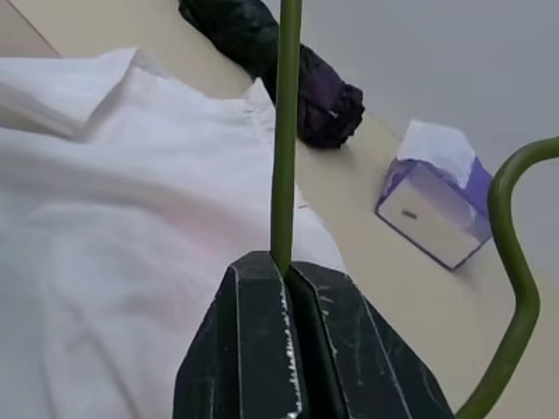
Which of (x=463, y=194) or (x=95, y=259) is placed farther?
(x=463, y=194)

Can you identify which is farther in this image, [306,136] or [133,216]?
[306,136]

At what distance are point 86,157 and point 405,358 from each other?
0.829 ft

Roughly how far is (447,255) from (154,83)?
290 millimetres

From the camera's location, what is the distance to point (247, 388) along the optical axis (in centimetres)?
6.0

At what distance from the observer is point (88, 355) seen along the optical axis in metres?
0.23

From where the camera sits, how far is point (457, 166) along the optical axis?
0.51m

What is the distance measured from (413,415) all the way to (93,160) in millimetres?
258

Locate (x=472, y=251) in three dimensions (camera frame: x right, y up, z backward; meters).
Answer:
(0.169, -0.037, -0.497)

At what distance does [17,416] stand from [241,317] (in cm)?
16.8

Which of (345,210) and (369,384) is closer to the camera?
(369,384)

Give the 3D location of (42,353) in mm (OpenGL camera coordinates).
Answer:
(-96, -59, -218)

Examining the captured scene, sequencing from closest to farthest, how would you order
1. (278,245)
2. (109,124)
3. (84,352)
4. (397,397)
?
1. (397,397)
2. (278,245)
3. (84,352)
4. (109,124)

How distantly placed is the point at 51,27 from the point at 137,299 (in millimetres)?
287

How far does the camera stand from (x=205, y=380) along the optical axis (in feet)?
0.21

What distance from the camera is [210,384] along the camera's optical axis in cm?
6.2

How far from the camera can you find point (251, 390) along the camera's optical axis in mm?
60

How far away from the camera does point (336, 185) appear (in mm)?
529

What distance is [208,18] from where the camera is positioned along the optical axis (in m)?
0.53

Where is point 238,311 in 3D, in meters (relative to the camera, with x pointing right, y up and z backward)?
(-0.005, -0.013, -0.071)

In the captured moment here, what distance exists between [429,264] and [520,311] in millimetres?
423

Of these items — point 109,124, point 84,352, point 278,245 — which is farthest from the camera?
point 109,124

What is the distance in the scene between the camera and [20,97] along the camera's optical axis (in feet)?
0.98
